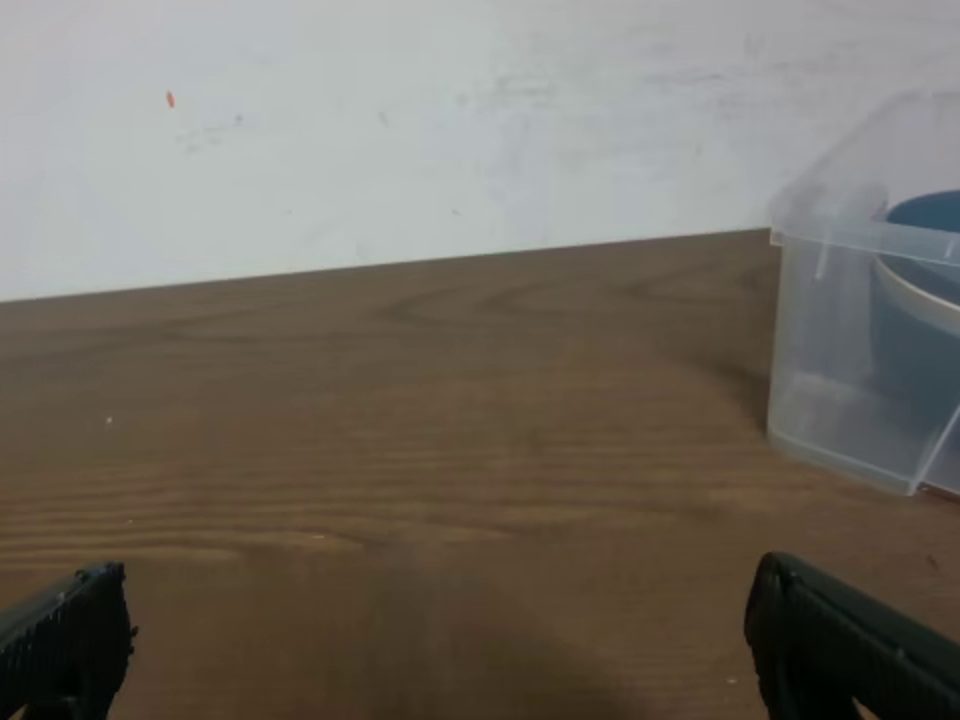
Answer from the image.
1. Along the approach direction, how far must the gripper still advance to reach the container at x=937, y=399, in inches? A rough figure will do.
7
2. From the wrist camera view, is the container at x=937, y=399 on the gripper's left side? Answer yes or no.
No
